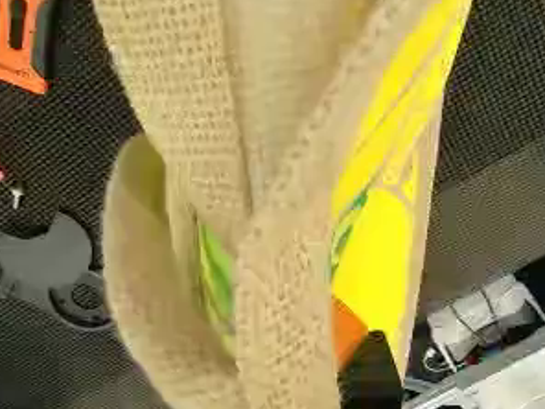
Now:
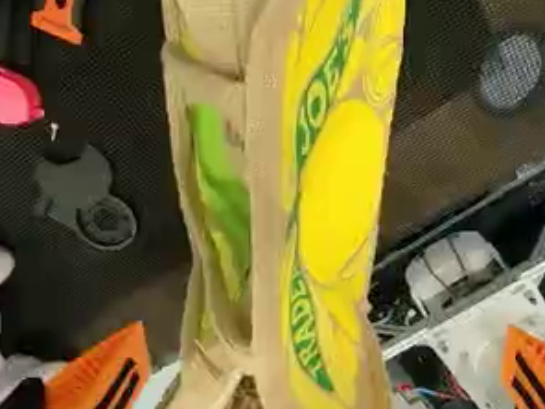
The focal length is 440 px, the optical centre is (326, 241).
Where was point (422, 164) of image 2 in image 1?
[470, 228]
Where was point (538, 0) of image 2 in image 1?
out of view
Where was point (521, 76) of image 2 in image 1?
out of view
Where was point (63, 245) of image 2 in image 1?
[35, 326]
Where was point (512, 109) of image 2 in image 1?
out of view
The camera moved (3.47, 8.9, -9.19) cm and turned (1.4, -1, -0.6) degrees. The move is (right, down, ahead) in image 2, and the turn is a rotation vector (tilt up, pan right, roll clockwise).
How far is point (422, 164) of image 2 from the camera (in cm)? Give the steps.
Match in image 1: (470, 228)
Lens distortion: small
Corrected for the turn = (470, 228) rotated by (-1.4, 1, 0.6) degrees = (479, 240)
Parallax in y = 240 - 164 = 76 px
Pixels from centre = 240 - 241 = -1 px
Depth = (focal length * move down - pixels from centre * move ahead) / parallax = (440 * 8.9 - (-1) * (-9.19)) / 76 = (3916 - 9.19) / 76 = 3906.81 / 76 = 51.4 cm
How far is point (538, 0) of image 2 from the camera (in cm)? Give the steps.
Match in image 1: out of view, so can't triangulate
Depth by eye ≈ 44.4 cm
